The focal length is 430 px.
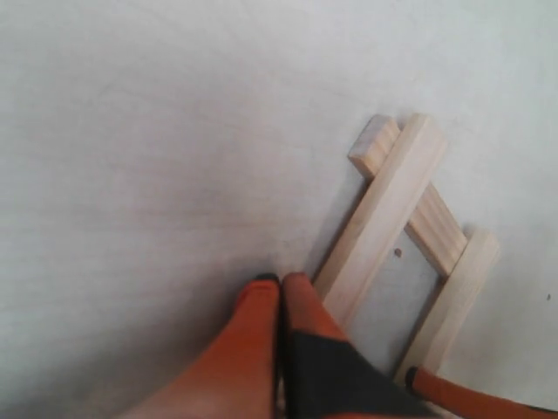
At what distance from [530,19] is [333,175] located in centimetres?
14.7

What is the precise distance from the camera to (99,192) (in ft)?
0.29

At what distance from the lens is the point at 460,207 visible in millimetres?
195

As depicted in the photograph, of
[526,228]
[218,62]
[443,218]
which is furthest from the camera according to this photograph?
[526,228]

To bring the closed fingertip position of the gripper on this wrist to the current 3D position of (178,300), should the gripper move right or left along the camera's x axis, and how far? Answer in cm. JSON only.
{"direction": "left", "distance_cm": 2.6}

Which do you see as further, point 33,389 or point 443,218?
point 443,218

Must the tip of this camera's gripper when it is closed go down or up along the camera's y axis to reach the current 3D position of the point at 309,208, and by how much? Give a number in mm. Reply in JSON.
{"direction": "up", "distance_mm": 26}

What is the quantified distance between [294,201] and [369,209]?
0.083 feet

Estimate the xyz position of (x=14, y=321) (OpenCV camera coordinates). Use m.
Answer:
(-0.051, 0.025, 0.084)

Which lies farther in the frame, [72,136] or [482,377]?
[482,377]

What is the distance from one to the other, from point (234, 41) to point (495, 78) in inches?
5.56

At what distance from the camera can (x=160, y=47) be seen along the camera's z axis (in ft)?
0.30

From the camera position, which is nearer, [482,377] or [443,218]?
[443,218]

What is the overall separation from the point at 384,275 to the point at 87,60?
0.415ft

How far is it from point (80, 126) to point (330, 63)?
7.3 centimetres

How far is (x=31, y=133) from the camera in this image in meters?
0.08

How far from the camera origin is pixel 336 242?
0.468 ft

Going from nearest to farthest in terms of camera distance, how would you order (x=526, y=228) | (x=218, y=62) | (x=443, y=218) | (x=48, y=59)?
(x=48, y=59) < (x=218, y=62) < (x=443, y=218) < (x=526, y=228)

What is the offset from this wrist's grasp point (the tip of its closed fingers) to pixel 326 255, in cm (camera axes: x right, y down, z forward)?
(1.4, -1.1, 2.1)

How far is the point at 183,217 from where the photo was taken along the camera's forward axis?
104 millimetres

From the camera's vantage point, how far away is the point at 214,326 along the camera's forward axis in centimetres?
11.6

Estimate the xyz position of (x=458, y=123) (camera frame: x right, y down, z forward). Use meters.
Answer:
(0.075, -0.028, 0.180)

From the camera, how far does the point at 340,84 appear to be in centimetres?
13.0

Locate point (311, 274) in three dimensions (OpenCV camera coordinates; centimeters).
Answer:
(1.1, 2.7, 13.7)

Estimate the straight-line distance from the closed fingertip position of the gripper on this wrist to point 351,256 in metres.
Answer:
0.03

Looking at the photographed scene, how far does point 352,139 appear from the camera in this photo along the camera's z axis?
5.46 inches
